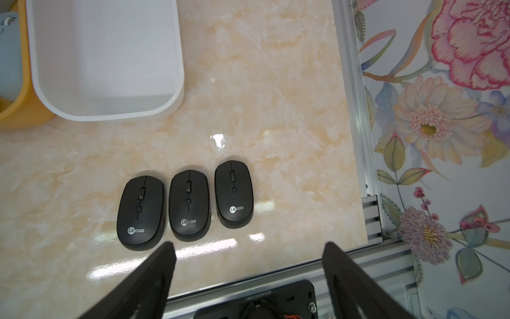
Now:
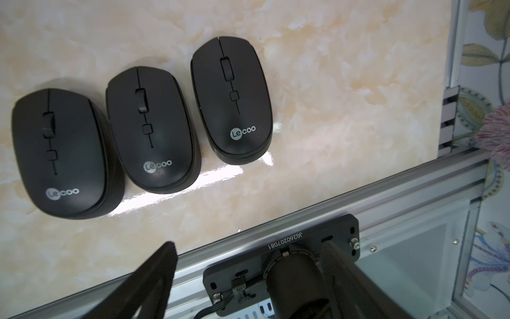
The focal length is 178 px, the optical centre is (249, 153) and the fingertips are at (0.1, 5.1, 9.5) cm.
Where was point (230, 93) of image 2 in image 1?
[232, 188]
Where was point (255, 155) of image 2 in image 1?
[242, 223]
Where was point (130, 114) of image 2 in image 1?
[181, 192]
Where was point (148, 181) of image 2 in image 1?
[181, 231]
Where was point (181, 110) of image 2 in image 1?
[206, 193]
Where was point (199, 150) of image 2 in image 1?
[211, 217]
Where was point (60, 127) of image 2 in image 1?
[146, 195]
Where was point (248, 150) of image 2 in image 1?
[238, 219]
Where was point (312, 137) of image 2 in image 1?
[279, 217]
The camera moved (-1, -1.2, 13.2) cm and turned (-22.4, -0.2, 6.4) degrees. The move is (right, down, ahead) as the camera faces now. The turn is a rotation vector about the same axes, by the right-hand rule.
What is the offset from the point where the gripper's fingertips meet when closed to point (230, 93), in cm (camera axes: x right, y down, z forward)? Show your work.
Same point in image 1: (232, 188)
Lens distortion: small, but non-square pixels can throw off triangulation
Estimated depth: about 13.4 cm
Right of the camera: about -1.4 cm
Down from the camera: about -4.2 cm
From the fingertips = (right, down, depth) - fingertips = (-1.4, -4.2, 13.4) - (0.1, 5.1, 9.5) = (-1.5, -9.3, 3.9) cm
If I closed now, would that point be between the fingertips? no
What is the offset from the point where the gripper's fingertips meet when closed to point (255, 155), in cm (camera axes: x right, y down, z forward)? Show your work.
Same point in image 1: (242, 223)
Lens distortion: small
Corrected for the turn = (242, 223) rotated by (22.4, 0.2, -6.4) degrees = (247, 151)
Shift in x = 247 - 255 = -8 px, too small to triangulate
Estimated depth: about 15.6 cm
Right of the camera = (x - centre x) * depth / focal length = (255 - 249) * 15.6 / 178 = 0.5 cm
Down from the camera = (y - centre y) * depth / focal length = (155 - 153) * 15.6 / 178 = 0.2 cm
From the fingertips = (right, down, depth) - fingertips = (0.5, 0.2, 15.6) - (0.1, 5.1, 9.5) = (0.4, -4.9, 6.1) cm
If I closed now, would that point be between the fingertips? no
